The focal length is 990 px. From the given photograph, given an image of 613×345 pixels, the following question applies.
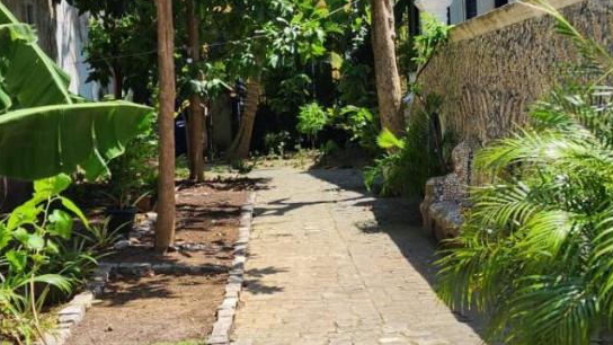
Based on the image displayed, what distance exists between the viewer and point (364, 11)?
70.3 ft

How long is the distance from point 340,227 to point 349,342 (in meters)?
5.91

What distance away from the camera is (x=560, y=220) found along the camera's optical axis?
4830mm

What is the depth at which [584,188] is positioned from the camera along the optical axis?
503cm

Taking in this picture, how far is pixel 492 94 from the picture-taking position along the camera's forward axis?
10.9 m

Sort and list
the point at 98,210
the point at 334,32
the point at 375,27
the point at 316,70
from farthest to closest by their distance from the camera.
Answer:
the point at 316,70, the point at 334,32, the point at 375,27, the point at 98,210

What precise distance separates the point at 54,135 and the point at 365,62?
18243mm

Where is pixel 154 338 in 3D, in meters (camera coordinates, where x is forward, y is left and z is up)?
(7.45, 1.13, -1.24)

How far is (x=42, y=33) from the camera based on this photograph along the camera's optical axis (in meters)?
15.0

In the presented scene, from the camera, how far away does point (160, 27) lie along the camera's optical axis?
10657 mm

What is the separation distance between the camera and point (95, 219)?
12612 millimetres

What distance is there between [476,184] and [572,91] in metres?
5.36

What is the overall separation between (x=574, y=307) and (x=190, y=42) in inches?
450

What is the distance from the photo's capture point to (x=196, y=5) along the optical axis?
1458cm

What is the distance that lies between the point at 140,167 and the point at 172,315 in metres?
5.40

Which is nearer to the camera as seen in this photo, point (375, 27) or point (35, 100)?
point (35, 100)

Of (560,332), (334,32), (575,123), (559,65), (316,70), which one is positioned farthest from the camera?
(316,70)

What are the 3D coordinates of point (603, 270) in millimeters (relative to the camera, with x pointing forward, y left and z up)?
(4466, -1356, -445)

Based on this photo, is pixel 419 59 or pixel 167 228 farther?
pixel 419 59

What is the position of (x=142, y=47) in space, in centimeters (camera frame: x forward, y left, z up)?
(1453, 240, 183)

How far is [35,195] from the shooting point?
5917 millimetres

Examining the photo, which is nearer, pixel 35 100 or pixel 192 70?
pixel 35 100

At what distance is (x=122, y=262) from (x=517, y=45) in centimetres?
467
